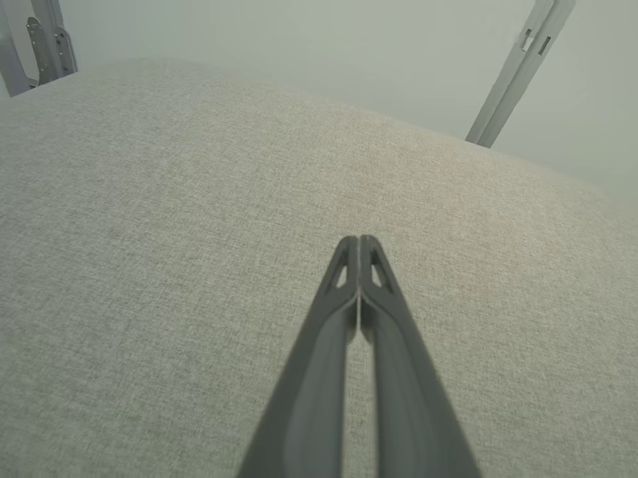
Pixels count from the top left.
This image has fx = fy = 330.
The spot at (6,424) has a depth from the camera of 5.0 inches.
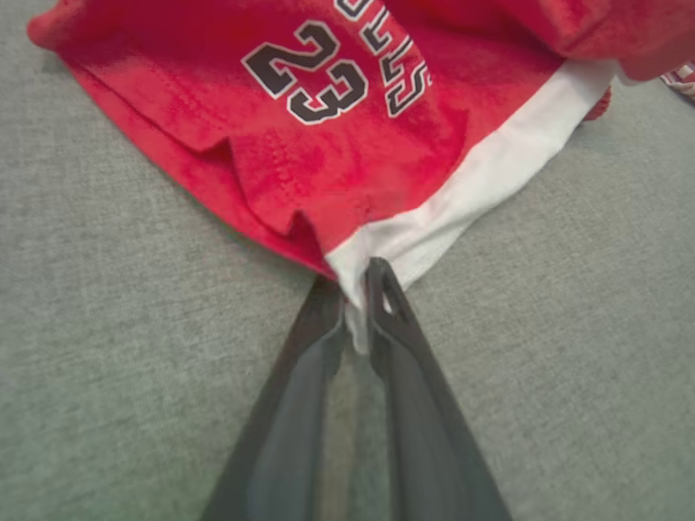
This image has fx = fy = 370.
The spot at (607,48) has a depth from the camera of 5.5 inches.
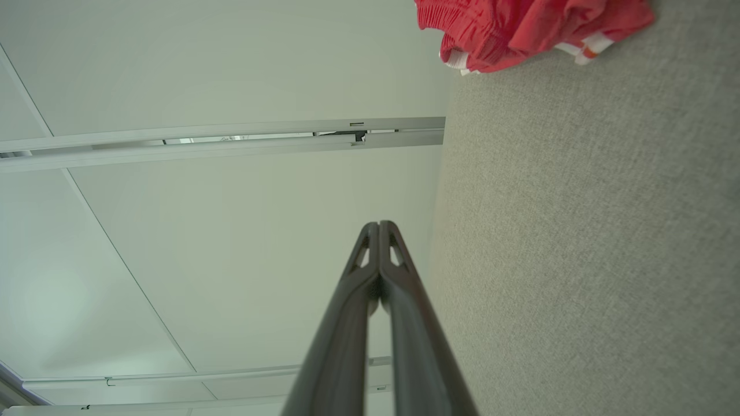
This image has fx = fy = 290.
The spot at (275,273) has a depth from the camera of 32.8 inches.
